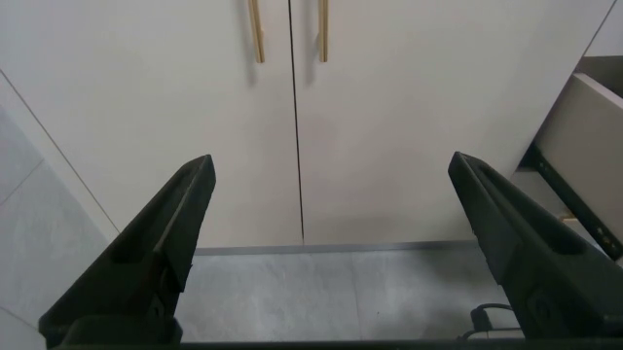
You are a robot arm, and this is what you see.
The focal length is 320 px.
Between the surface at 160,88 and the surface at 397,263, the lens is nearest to the surface at 160,88.
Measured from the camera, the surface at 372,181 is 54 centimetres away.
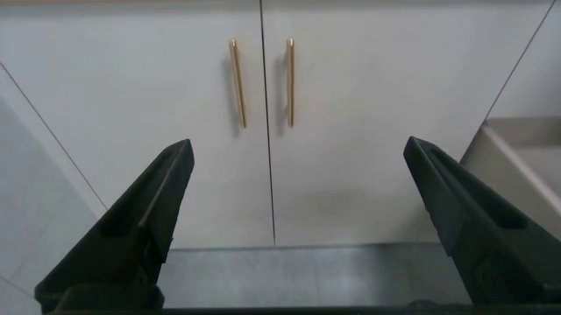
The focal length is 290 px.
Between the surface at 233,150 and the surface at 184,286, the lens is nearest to the surface at 233,150.
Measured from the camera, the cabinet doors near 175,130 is 56 centimetres away.
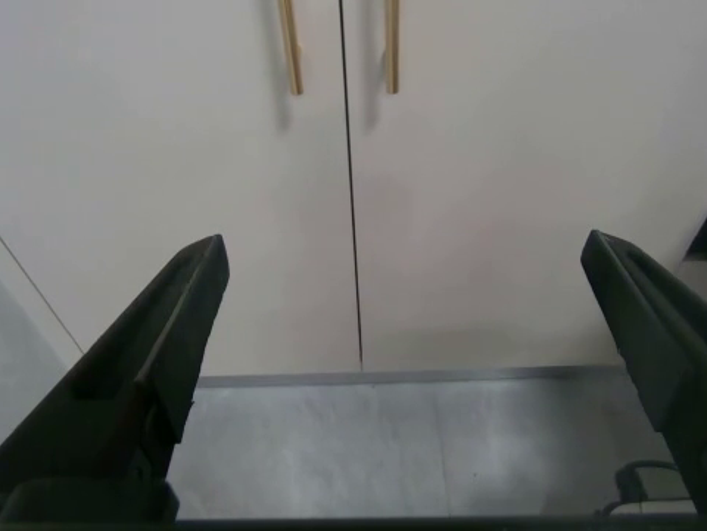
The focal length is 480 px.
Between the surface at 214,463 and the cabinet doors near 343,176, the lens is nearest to the cabinet doors near 343,176.
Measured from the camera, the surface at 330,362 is 64 centimetres away.
